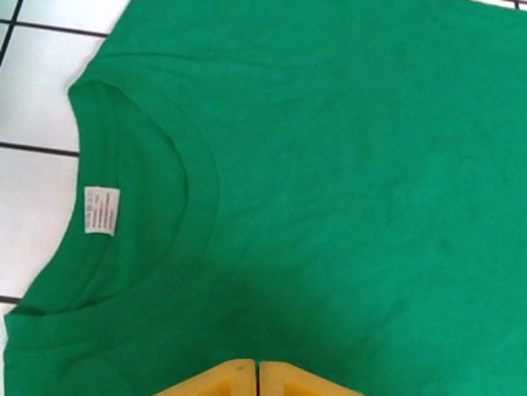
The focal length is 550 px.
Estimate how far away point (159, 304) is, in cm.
32.2
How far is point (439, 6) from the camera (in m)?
0.445
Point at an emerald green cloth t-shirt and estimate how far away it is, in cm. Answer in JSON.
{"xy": [403, 189], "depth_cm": 37.2}
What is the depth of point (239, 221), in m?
0.349
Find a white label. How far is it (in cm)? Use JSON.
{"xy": [102, 202], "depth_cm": 34.3}
